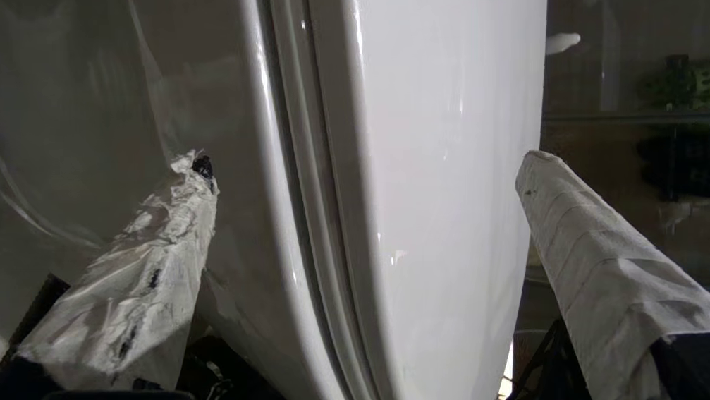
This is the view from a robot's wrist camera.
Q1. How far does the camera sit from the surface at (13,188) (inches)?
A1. The camera is 19.0 inches from the surface at (13,188).

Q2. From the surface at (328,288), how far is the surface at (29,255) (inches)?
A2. Estimated: 18.1 inches.

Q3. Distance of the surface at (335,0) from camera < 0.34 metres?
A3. yep

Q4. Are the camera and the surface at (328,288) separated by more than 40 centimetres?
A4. nope

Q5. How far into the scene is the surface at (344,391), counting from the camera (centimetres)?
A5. The depth is 25.1 centimetres.

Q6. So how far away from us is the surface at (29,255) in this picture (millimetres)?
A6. The camera is 501 millimetres from the surface at (29,255).

